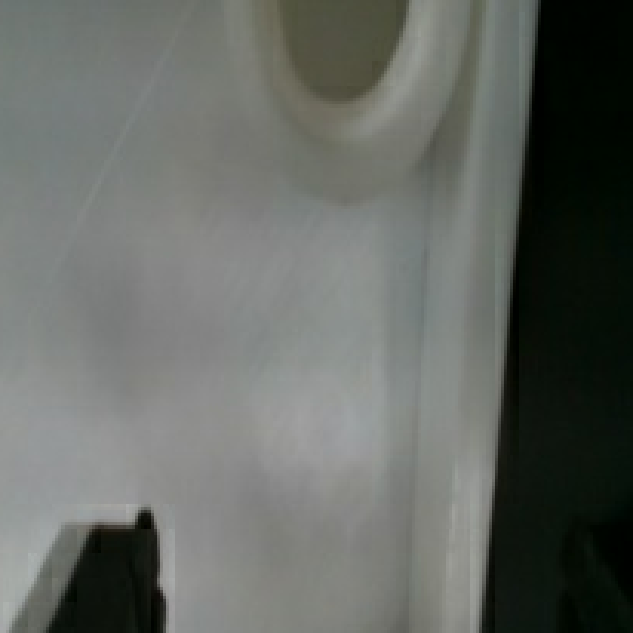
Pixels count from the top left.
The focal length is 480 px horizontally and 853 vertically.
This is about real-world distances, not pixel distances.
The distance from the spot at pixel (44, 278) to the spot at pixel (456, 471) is 0.09m.
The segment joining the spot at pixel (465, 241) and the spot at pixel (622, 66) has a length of 0.03m.
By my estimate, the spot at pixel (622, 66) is 0.09m from the camera.
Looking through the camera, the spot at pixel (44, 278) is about 0.10m away.
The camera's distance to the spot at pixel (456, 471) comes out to 0.11m.
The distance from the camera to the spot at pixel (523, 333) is 0.09m.
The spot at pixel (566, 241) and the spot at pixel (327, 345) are 0.05m apart.
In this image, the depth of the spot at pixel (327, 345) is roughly 0.10m.
